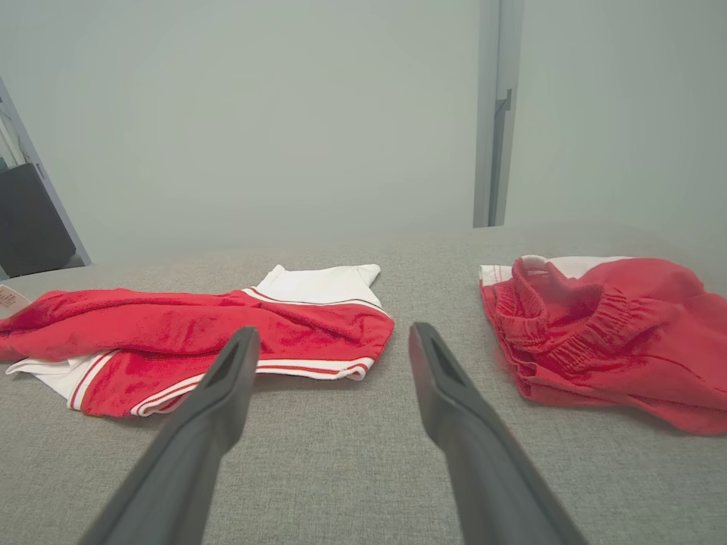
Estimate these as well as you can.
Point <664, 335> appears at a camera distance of 0.224 m.
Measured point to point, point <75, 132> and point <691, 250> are 1.365 m apart.
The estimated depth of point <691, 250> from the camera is 0.851 m.
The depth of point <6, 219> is 1.385 m.
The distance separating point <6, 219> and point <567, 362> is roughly 1.970 m.
